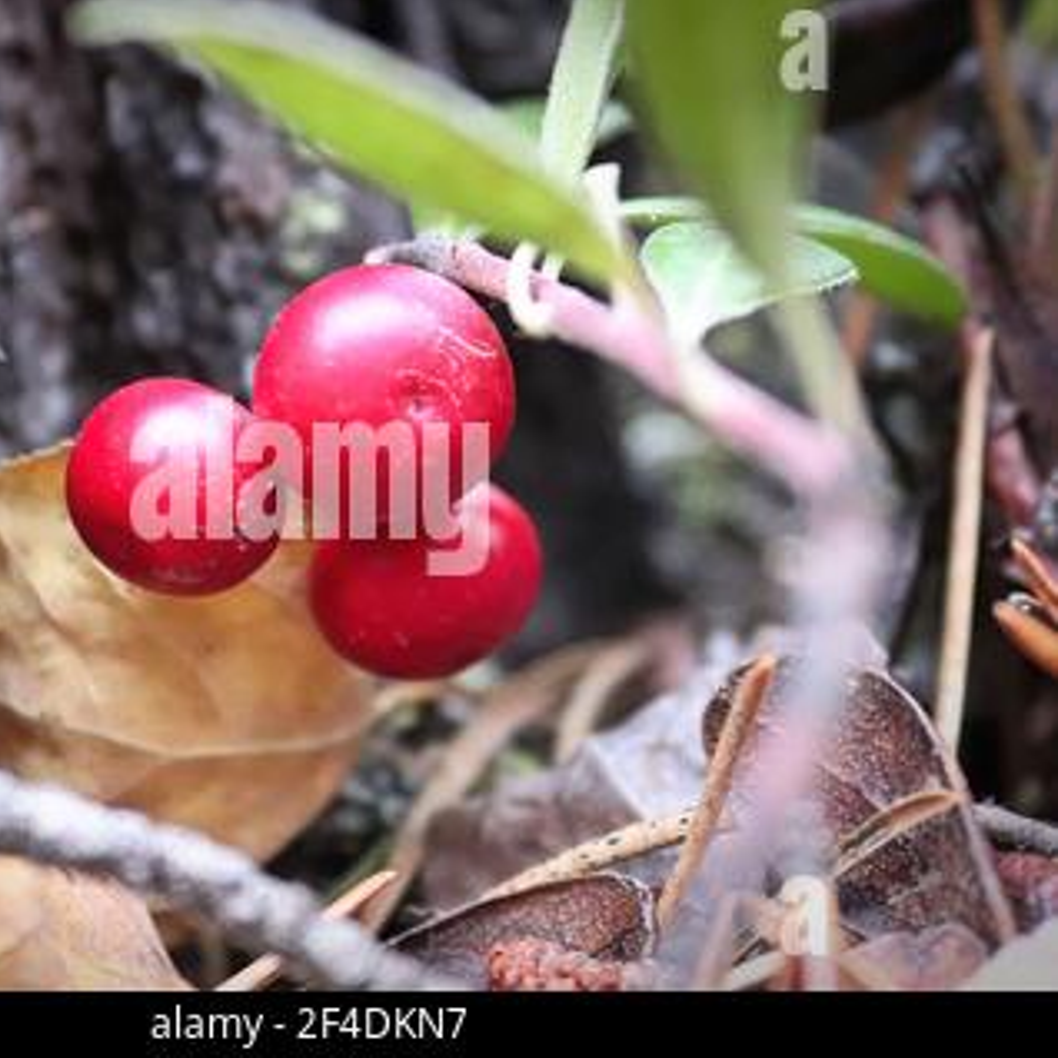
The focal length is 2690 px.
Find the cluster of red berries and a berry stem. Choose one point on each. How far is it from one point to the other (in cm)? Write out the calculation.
Cluster of red berries: pixel (304, 394), depth ≈ 8.4 cm
Berry stem: pixel (653, 364), depth ≈ 7.8 cm
Offset in the image plane ≈ 1.0 cm
Depth offset = 8.4 - 7.8 = 0.6 cm
Distance = sqrt(offset in the image plane^2 + depth offset^2) = sqrt(1.0^2 + 0.6^2) = 1.2 cm
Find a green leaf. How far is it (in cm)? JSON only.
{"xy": [856, 244], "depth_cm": 9.7}
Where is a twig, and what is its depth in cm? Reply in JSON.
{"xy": [8, 823], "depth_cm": 7.6}
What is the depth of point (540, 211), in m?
0.075
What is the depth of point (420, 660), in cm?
9.5
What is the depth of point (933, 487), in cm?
11.4
